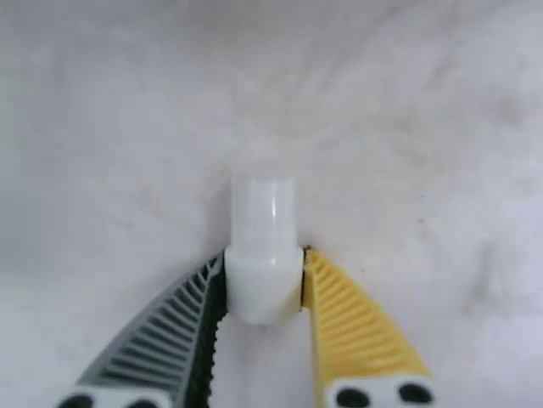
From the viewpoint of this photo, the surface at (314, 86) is 10.9 centimeters away.
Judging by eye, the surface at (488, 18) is 10.7 centimeters from the camera.
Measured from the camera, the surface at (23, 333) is 12.6 centimeters away.
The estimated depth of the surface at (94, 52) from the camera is 10.4 centimeters.
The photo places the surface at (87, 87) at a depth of 10.7 centimeters.
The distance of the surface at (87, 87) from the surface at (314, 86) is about 6.3 centimeters.
